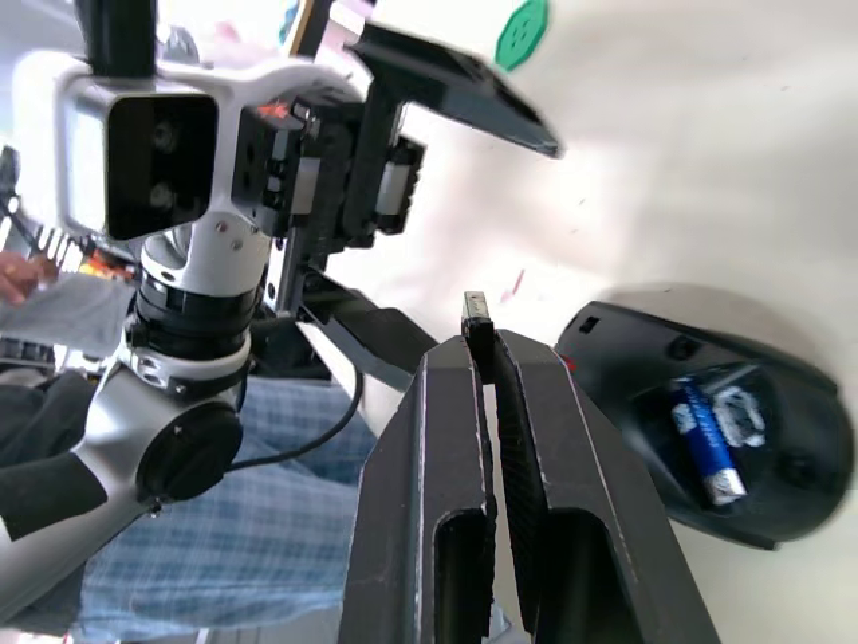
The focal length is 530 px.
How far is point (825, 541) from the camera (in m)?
0.143
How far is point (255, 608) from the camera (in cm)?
72.7
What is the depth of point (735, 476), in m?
0.145
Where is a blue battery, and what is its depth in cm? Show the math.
Pixel: (692, 412)
Opposite edges: (678, 379), (730, 503)
Span in pixels = sqrt((730 - 678)^2 + (503 - 379)^2) = 134 px
Physical span: about 3.7 cm
Distance = focal length * physical span / span in pixels = 530 * 3.7 / 134 = 14.6 cm
